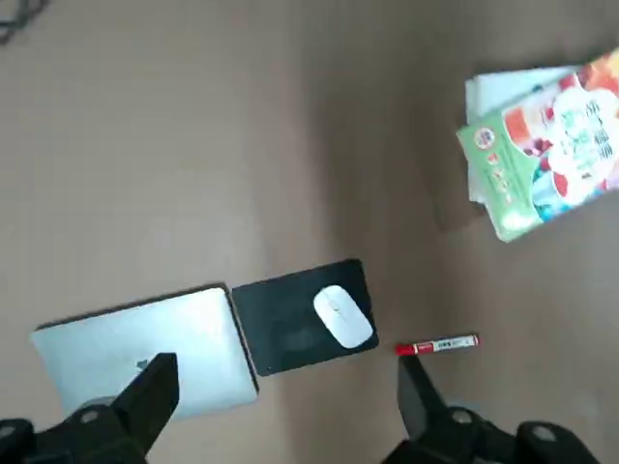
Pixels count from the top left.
Estimate the true distance between the silver laptop at (136, 351) and the surface at (400, 262). Measure in mm. -> 438 millimeters
Estimate the true distance between the surface at (516, 316) and the surface at (540, 191). Measure in mm. -> 228 millimeters
Estimate the true distance between the surface at (451, 147) and the surface at (162, 90). Measure in mm. -> 417 millimeters
Estimate the true distance between the surface at (390, 98) and the surface at (239, 86). Measure in mm. -> 212 millimeters
What's the range from the camera to the surface at (516, 316) in mm? -> 631 millimeters
distance from camera to the silver laptop at (136, 351) in mm? -> 586 millimeters
Depth estimate for the surface at (390, 98), please. Measure in mm. -> 531 millimeters
Tell me the distance from the camera to the surface at (400, 262). Measure in mm. -> 592 millimeters
